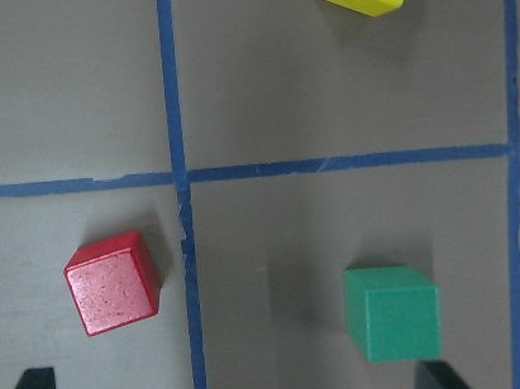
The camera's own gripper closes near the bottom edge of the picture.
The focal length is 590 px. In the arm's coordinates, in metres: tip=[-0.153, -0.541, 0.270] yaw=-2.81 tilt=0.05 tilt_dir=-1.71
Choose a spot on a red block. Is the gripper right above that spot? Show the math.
Red block: at (113, 279)
Where the gripper would land: (196, 223)
Offset right in the picture ≈ -0.057 m
Offset up in the picture ≈ -0.026 m
Picture right, in the arm's axes = (cos(yaw), sin(yaw)) = (cos(-2.81), sin(-2.81)) = (-0.946, -0.326)
Picture up, in the arm's axes = (-sin(yaw), cos(yaw)) = (0.326, -0.946)
Move = offset right × picture right + offset up × picture up = -0.057 × (-0.946, -0.326) + (-0.026) × (0.326, -0.946) = (0.045, 0.043) m
Target = tip + move = (-0.153, -0.541) + (0.045, 0.043) = (-0.108, -0.498) m
Distance to move = √(0.045² + 0.043²) = 0.062 m
Lined up (within 0.02 m)? 0.062 ≥ 0.02, so no
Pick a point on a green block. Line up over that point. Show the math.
Green block: at (391, 301)
Where the gripper would land: (196, 223)
Offset right in the picture ≈ 0.124 m
Offset up in the picture ≈ -0.047 m
Picture right, in the arm's axes = (cos(yaw), sin(yaw)) = (cos(-2.81), sin(-2.81)) = (-0.946, -0.326)
Picture up, in the arm's axes = (-sin(yaw), cos(yaw)) = (0.326, -0.946)
Move = offset right × picture right + offset up × picture up = 0.124 × (-0.946, -0.326) + (-0.047) × (0.326, -0.946) = (-0.133, 0.004) m
Target = tip + move = (-0.153, -0.541) + (-0.133, 0.004) = (-0.286, -0.537) m
Distance to move = √((-0.133)² + 0.004²) = 0.133 m
Lined up before the move (within 0.02 m)? 0.133 ≥ 0.02, so no
